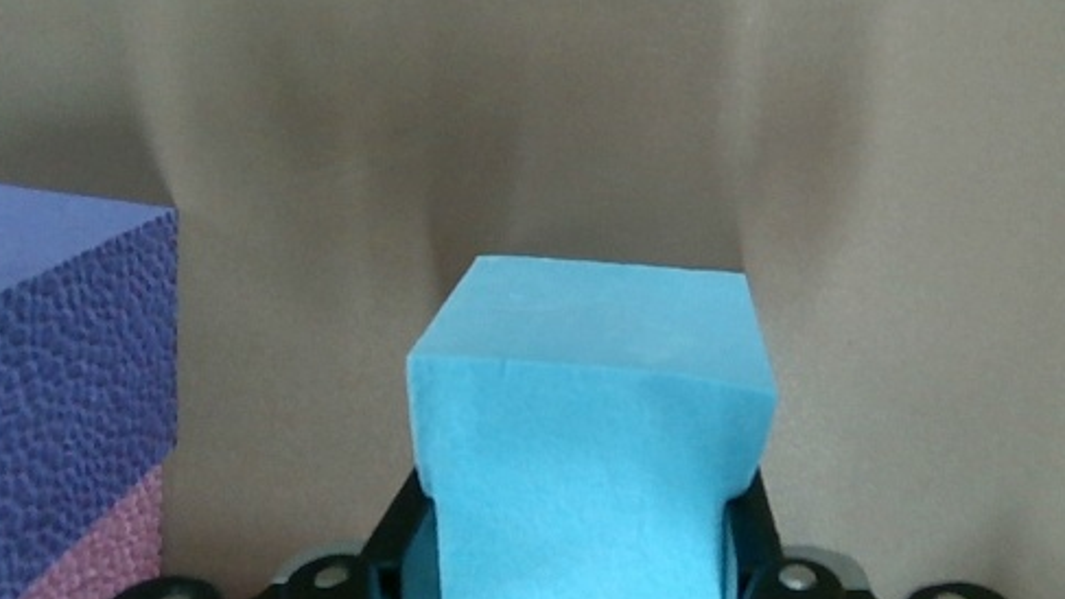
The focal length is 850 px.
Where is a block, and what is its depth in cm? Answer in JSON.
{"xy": [591, 401], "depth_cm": 13.5}
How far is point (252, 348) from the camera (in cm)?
19.5
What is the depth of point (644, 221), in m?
0.187
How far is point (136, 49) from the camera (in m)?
0.179
